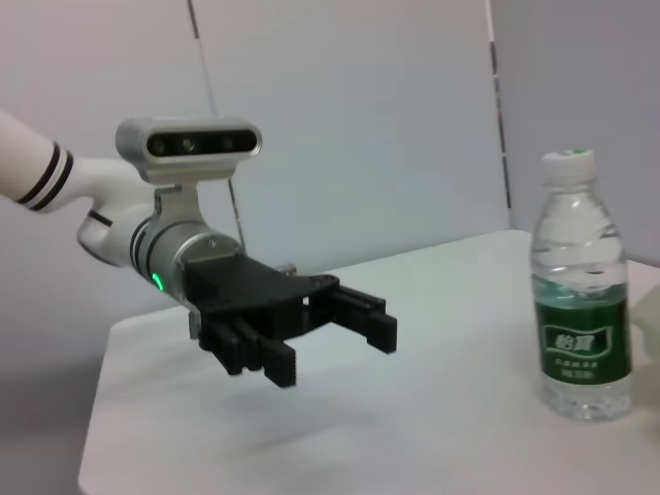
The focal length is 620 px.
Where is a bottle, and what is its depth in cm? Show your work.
Location: (579, 257)
Opposite edges: (573, 151), (586, 418)
Span in the image = sqrt((586 - 573)**2 + (418 - 151)**2) = 267 px
Real span ~ 18.1 cm
Depth = focal length * real span / span in the image = 620 * 18.1 / 267 = 42.0 cm
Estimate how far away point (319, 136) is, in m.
0.866
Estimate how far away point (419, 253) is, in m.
0.912
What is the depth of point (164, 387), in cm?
59.6
